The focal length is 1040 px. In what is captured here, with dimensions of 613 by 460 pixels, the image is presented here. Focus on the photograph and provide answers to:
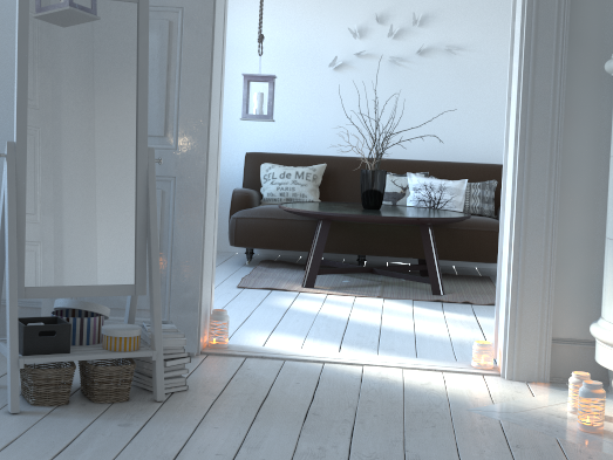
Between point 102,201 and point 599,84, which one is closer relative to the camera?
point 102,201

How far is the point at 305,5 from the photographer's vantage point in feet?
27.3

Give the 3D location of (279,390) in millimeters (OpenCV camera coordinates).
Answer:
(-104, 606, 3980)

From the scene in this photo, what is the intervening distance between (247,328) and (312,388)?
1213mm

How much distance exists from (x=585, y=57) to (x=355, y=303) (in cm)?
237

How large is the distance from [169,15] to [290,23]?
411 centimetres

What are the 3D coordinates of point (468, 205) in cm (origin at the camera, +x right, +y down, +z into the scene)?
(121, -19, 785)

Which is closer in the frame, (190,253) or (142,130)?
(142,130)

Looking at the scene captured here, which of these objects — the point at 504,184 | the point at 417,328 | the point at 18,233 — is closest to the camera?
the point at 18,233

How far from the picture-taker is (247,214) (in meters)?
7.57

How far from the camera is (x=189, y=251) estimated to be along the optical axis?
4412 mm

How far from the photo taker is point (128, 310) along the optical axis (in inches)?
156

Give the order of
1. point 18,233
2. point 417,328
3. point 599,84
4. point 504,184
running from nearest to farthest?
point 18,233
point 599,84
point 504,184
point 417,328

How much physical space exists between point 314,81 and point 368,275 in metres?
1.80

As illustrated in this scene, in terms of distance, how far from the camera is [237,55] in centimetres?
840

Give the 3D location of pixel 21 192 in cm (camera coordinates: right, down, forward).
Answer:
(-98, -13, 355)

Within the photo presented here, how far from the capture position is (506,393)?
4.13m

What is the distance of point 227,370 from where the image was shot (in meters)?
4.27

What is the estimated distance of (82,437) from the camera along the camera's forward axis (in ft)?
10.6

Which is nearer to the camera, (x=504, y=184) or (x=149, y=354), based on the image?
(x=149, y=354)

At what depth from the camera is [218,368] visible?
169 inches

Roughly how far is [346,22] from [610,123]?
4.28 meters

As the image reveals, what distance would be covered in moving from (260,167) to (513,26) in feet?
12.5
